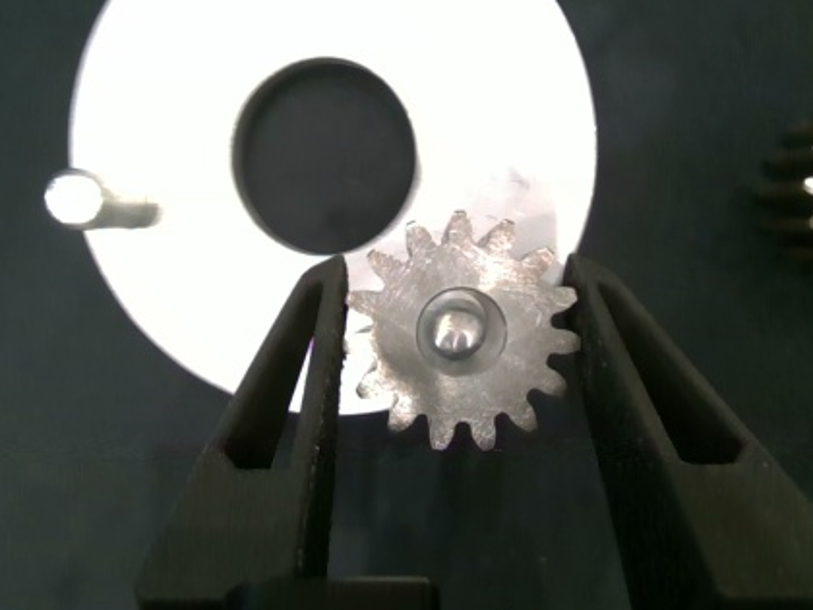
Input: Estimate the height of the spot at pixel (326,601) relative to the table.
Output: Around 11.7 centimetres.
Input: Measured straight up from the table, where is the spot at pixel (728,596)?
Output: Around 11.0 centimetres.
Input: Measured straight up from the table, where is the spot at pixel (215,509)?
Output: Around 10.6 centimetres.
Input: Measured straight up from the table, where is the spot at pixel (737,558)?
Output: Around 10.6 centimetres.
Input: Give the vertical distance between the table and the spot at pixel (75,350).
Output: Around 0.0 centimetres.
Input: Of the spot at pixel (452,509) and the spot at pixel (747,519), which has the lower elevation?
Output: The spot at pixel (452,509).
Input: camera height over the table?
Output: Around 17.1 centimetres.
